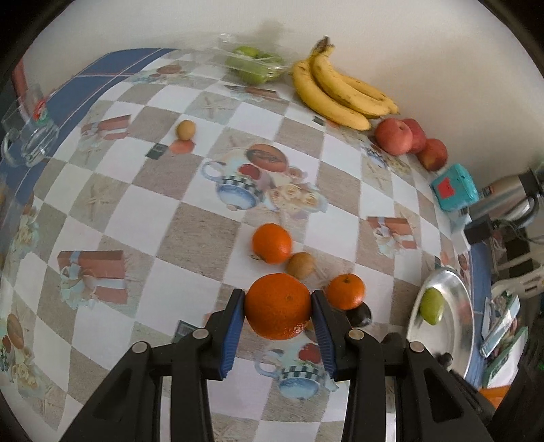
- Could you check if pixel x=166, y=208 is closer to the camera than 8.8 cm?
- no
- What's the front-to-back distance from pixel x=266, y=296 to pixel x=410, y=306, relative to the camera?
- 12.2 cm
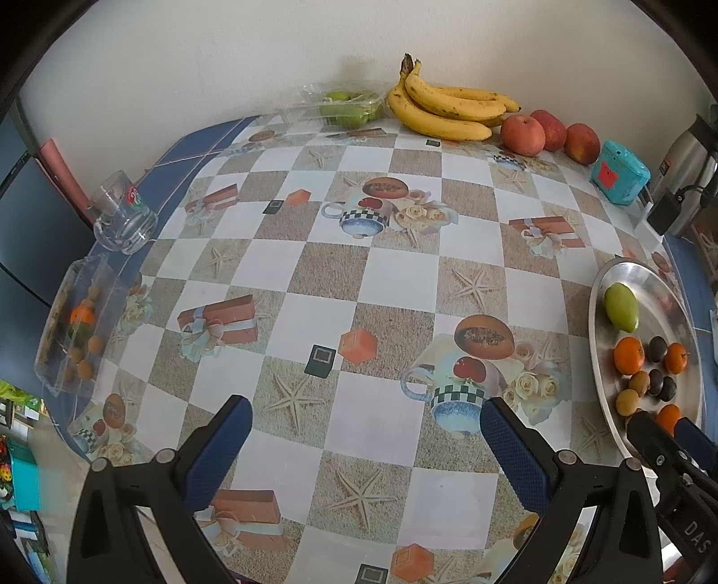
- Could you check if pixel x=204, y=370 is closer to the camera than 15 cm?
- no
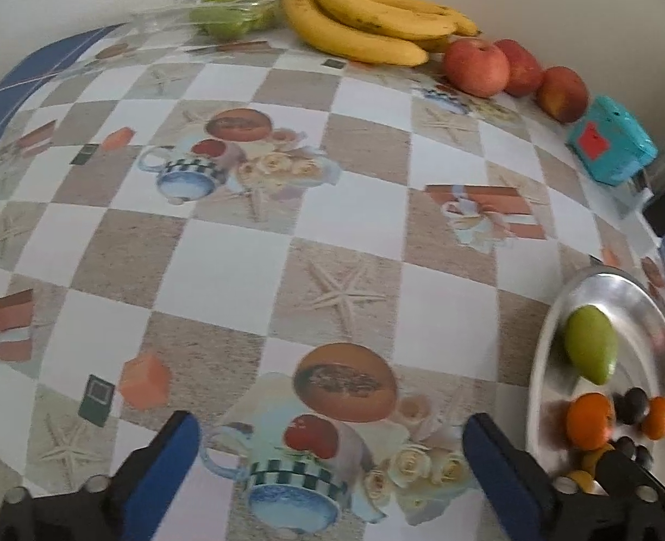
- Could you check if pixel x=244, y=356 is closer to the camera than 10 cm?
- no
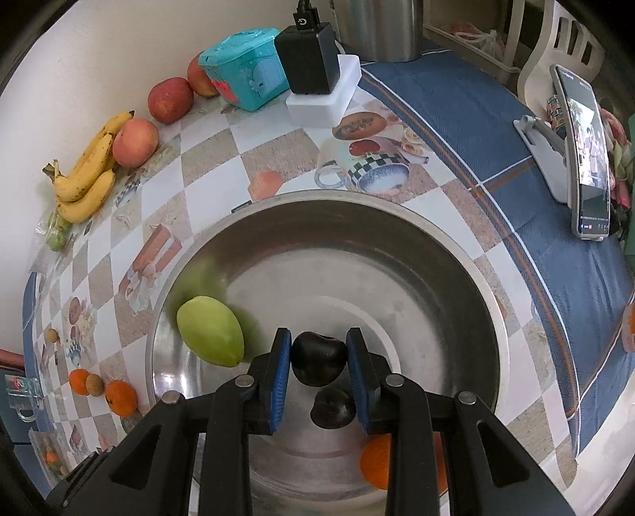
- Could you check if pixel x=196, y=373 is closer to the camera than 38 cm?
- yes
